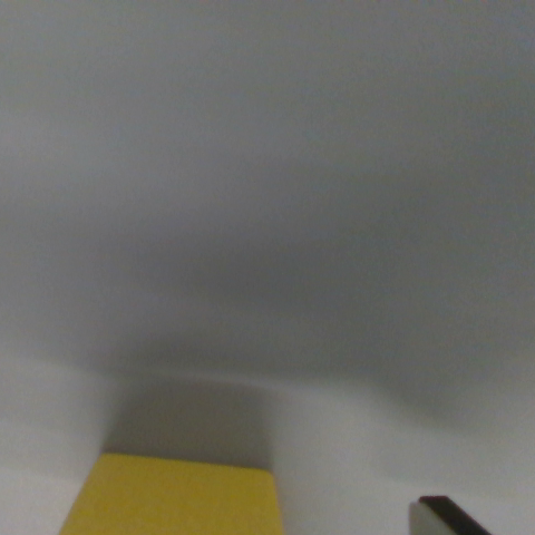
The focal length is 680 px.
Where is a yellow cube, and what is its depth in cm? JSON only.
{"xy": [133, 495], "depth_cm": 15.0}
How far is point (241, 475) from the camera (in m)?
0.163
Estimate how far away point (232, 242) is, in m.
0.163
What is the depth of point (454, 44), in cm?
15.6
